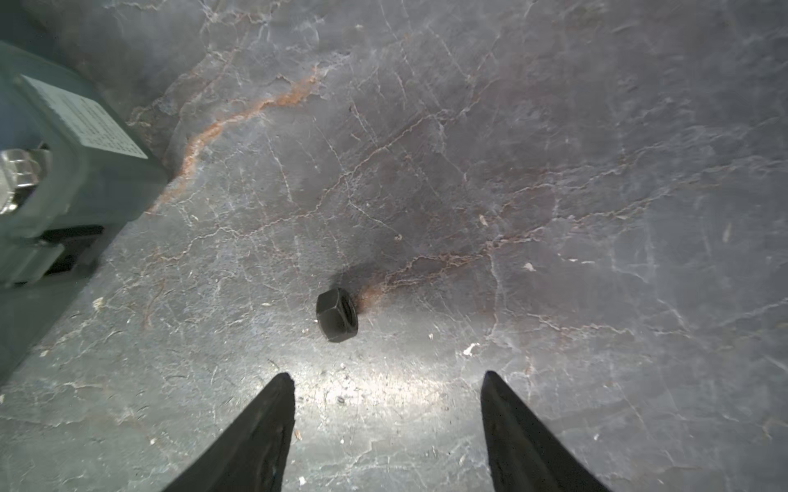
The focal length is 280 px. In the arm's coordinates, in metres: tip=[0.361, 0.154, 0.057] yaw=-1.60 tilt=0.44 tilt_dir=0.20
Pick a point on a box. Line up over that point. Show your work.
Box: pixel (64, 170)
Where the gripper would land: (393, 339)
Offset right in the picture ≈ -0.113 m
Offset up in the picture ≈ 0.072 m
Picture right, in the arm's axes = (cos(yaw), sin(yaw)) = (cos(-1.60), sin(-1.60)) = (-0.029, -1.000)
Picture up, in the arm's axes = (-sin(yaw), cos(yaw)) = (1.000, -0.029)
Move = offset right · picture right + offset up · picture up = -0.113 · (-0.029, -1.000) + 0.072 · (1.000, -0.029) = (0.075, 0.111) m
Goal = tip + move = (0.361, 0.154) + (0.075, 0.111) = (0.436, 0.265) m
Distance to move = √(0.075² + 0.111²) = 0.134 m
Lined up before the move (within 0.02 m)? 0.134 ≥ 0.02, so no
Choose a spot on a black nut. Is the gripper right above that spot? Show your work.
Black nut: pixel (337, 315)
Where the gripper would land: (393, 339)
Offset right in the picture ≈ -0.024 m
Offset up in the picture ≈ 0.017 m
Picture right, in the arm's axes = (cos(yaw), sin(yaw)) = (cos(-1.60), sin(-1.60)) = (-0.029, -1.000)
Picture up, in the arm's axes = (-sin(yaw), cos(yaw)) = (1.000, -0.029)
Move = offset right · picture right + offset up · picture up = -0.024 · (-0.029, -1.000) + 0.017 · (1.000, -0.029) = (0.018, 0.024) m
Goal = tip + move = (0.361, 0.154) + (0.018, 0.024) = (0.379, 0.178) m
Distance to move = √(0.018² + 0.024²) = 0.030 m
Lined up (within 0.02 m)? 0.030 ≥ 0.02, so no
